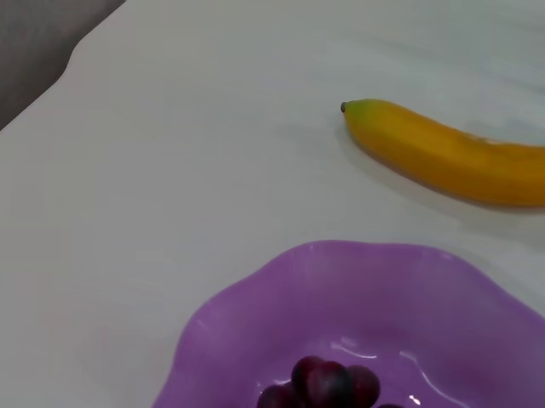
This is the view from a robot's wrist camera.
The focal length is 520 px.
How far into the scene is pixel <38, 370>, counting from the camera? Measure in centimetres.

~34.2 cm.

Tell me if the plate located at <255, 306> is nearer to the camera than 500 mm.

Yes.

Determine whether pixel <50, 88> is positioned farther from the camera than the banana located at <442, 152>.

Yes.

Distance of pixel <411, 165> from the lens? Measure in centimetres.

~35.9 cm.

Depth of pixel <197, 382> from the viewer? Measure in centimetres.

~27.1 cm.

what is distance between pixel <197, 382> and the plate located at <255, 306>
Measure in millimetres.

~50 mm.

